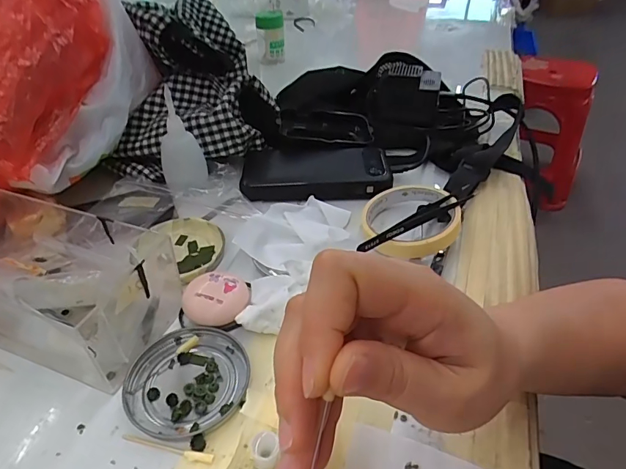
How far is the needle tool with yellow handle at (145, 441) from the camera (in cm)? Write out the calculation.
Edges: (123, 438), (213, 460)
True size ≈ 5.5 cm
Size in pixels = √((213 − 123)² + (460 − 438)²) = 93 px
Focal length ≈ 430 px
Depth = focal length × true size ÷ size in pixels = 430 × 5.5 ÷ 93 = 25.4 cm
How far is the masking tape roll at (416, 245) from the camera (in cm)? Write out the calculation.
Edges: (361, 222), (461, 222)
True size ≈ 9.2 cm
Size in pixels = 461 − 361 = 100 px
Depth = focal length × true size ÷ size in pixels = 430 × 9.2 ÷ 100 = 39.6 cm
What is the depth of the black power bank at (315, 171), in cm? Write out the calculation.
Edges: (241, 176), (392, 174)
True size ≈ 16.3 cm
Size in pixels = √((392 − 241)² + (176 − 174)²) = 151 px
Depth = focal length × true size ÷ size in pixels = 430 × 16.3 ÷ 151 = 46.4 cm
